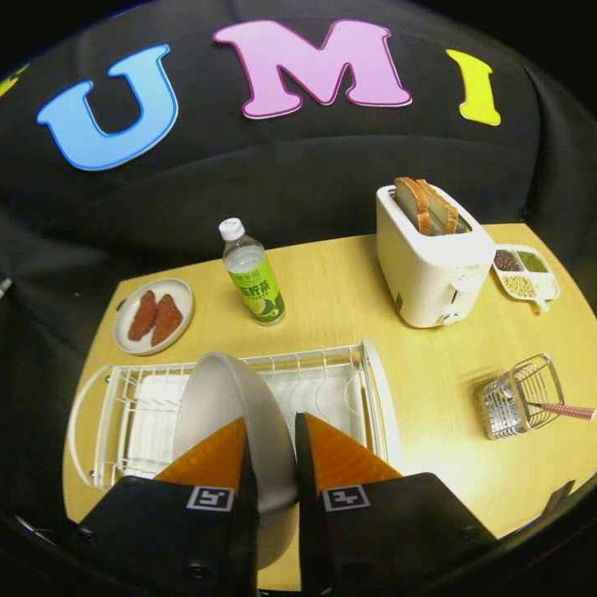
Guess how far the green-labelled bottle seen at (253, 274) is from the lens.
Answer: The camera is 36 centimetres from the green-labelled bottle seen at (253, 274).
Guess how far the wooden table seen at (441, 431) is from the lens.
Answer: The camera is 29 centimetres from the wooden table seen at (441, 431).
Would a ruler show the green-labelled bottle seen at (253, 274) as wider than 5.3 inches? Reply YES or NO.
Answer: NO
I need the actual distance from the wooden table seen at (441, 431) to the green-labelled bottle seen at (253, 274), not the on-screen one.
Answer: I'd say 37 centimetres.
